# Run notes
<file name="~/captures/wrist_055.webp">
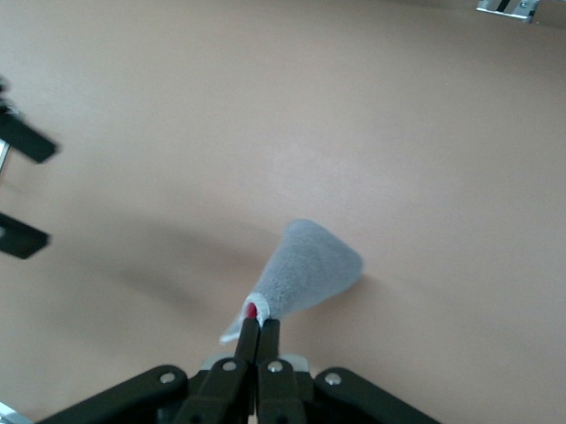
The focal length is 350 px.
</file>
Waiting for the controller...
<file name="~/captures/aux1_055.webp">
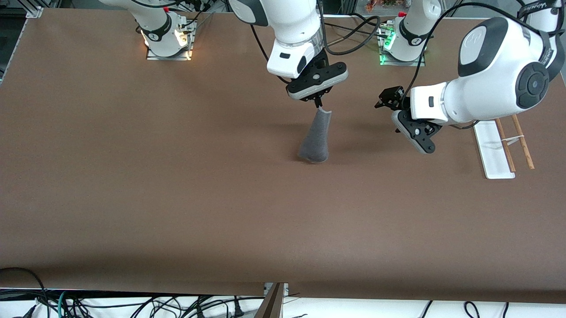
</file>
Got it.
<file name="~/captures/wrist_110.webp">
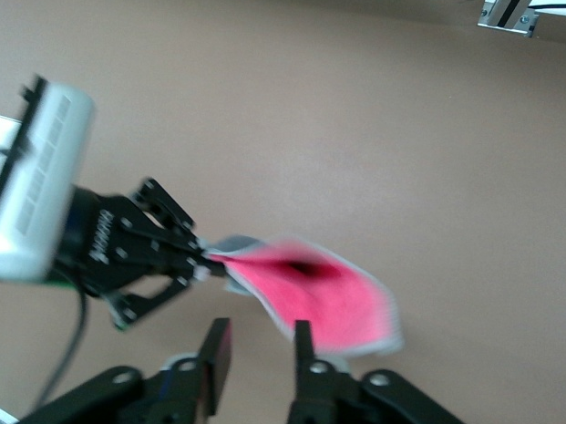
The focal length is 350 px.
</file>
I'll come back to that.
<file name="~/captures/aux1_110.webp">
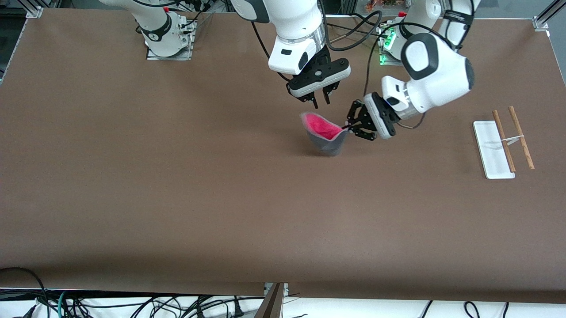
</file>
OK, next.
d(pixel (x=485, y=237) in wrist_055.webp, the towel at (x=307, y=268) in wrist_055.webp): 15.6 in
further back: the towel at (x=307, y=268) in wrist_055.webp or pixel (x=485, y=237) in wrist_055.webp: Pixel (x=485, y=237) in wrist_055.webp
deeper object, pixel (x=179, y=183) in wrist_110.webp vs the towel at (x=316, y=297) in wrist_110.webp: Pixel (x=179, y=183) in wrist_110.webp
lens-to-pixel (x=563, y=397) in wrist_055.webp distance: 18.0 in
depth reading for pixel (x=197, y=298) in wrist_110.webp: 23.5 in
